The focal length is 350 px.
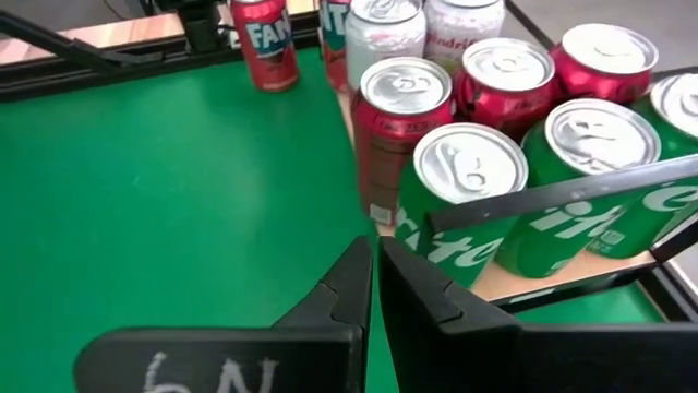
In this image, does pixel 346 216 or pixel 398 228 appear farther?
pixel 346 216

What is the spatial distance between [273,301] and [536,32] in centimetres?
227.0

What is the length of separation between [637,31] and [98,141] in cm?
254.9

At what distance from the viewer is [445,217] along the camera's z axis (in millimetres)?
144

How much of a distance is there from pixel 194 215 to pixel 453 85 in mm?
280

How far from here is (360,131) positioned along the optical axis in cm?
22.5

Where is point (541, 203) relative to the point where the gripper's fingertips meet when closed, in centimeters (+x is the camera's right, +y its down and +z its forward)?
(7.0, -1.5, 3.6)

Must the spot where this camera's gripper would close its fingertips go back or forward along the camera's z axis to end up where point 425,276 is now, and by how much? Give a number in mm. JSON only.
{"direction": "back", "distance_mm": 32}

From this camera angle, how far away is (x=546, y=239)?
0.687 ft

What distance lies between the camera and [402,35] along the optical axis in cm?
26.3

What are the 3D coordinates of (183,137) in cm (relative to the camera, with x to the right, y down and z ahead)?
(-20.1, -7.0, 43.6)

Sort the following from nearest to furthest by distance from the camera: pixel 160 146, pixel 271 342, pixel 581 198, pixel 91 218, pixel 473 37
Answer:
pixel 271 342 → pixel 581 198 → pixel 473 37 → pixel 91 218 → pixel 160 146

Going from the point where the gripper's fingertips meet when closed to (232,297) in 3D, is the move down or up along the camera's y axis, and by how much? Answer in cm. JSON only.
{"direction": "down", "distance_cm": 7.3}

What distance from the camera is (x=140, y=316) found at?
30.8cm

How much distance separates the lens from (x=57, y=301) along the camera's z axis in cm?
31.9

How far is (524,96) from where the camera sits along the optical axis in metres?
0.207

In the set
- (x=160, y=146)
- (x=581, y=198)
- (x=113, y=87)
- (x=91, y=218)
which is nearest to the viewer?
(x=581, y=198)

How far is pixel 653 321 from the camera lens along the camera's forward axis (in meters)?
0.283

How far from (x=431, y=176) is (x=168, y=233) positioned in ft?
0.953

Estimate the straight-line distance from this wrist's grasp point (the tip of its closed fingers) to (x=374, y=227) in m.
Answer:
0.239

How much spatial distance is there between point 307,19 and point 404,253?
0.550 m

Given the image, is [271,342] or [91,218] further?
[91,218]

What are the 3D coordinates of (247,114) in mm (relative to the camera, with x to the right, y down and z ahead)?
(-127, -102, 454)

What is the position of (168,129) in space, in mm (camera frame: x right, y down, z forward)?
(-225, -81, 446)

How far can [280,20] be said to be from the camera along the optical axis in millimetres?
402

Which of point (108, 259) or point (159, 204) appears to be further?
point (159, 204)

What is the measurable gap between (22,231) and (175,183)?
0.520ft
